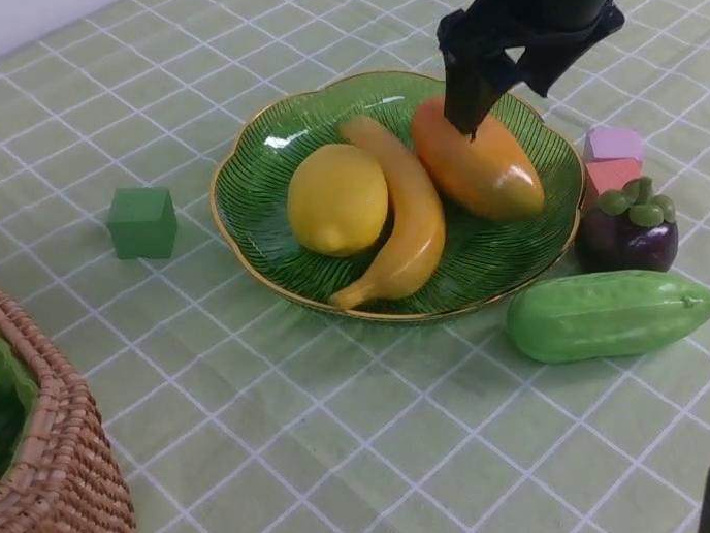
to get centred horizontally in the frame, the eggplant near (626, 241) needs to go left.
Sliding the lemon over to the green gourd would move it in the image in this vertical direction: down.
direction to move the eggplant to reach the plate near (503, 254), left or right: left
